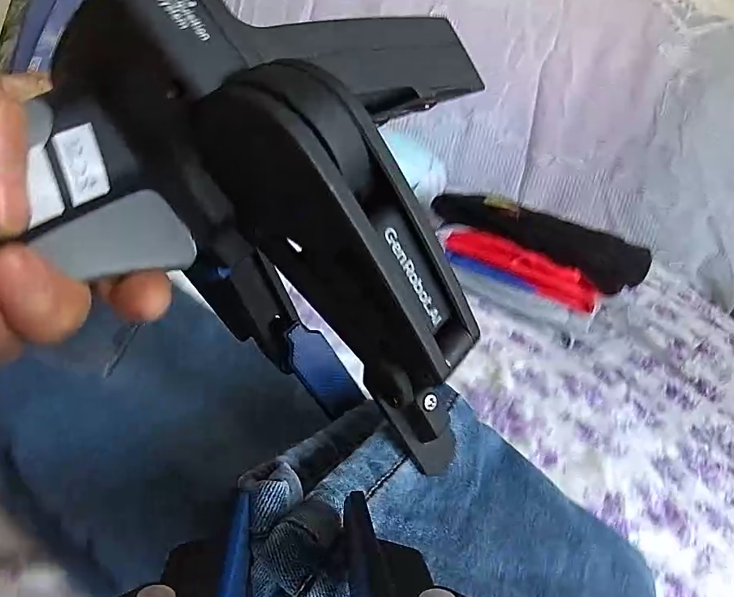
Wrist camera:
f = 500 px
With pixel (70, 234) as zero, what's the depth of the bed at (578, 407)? 306 mm.
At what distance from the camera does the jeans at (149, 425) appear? 179 mm.
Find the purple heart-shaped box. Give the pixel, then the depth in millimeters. Not visible.
